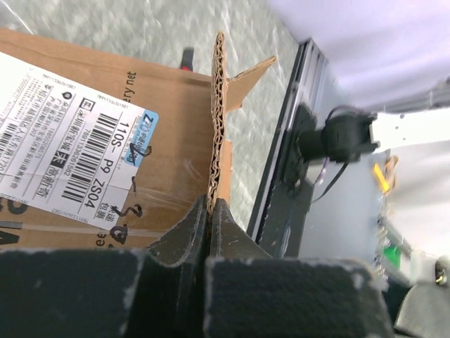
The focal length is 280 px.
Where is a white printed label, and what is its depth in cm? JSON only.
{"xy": [69, 165], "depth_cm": 16.7}
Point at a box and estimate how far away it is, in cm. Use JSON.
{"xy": [180, 170], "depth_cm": 17.1}
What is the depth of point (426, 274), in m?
0.92
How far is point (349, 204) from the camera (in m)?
0.72
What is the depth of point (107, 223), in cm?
16.1
